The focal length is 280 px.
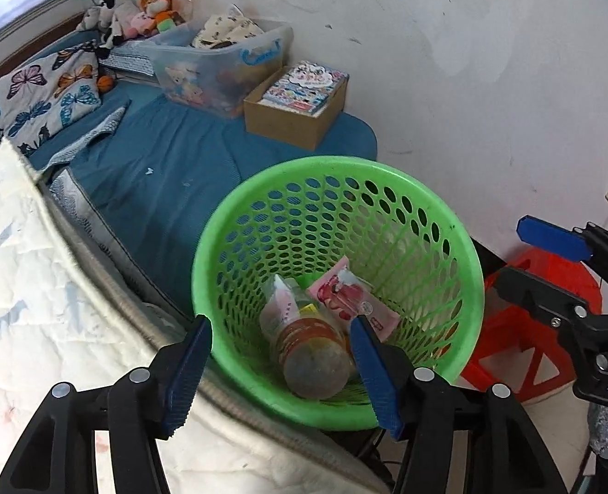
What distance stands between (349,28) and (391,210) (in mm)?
622

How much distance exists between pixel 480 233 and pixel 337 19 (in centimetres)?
80.7

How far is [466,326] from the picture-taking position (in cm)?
21.8

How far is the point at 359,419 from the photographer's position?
0.17 m

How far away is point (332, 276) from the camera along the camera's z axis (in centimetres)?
39.3

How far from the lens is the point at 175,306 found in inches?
19.47

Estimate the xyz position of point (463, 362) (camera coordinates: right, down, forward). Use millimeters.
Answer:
(135, 95, 196)

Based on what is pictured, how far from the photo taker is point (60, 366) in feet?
0.46

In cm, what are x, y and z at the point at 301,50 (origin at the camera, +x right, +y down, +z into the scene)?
(0.6, -61.8, 74.0)

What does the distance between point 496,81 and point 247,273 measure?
2.356 feet

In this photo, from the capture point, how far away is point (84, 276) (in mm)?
181

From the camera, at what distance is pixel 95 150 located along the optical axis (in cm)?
69.6

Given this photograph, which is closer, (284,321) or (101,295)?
(101,295)

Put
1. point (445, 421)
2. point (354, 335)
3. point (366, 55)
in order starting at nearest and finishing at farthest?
point (445, 421)
point (354, 335)
point (366, 55)

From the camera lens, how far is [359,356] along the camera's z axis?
0.356ft

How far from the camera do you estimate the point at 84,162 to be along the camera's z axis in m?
0.67

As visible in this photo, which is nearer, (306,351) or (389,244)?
(306,351)

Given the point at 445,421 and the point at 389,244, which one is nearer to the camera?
the point at 445,421

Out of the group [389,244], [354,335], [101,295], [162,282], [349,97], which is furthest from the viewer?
[349,97]

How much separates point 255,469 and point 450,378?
160mm

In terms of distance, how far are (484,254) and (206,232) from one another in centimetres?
98.5

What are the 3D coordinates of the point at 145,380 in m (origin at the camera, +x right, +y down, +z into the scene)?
(-0.045, 0.039, 0.066)

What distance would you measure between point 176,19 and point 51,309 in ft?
4.04
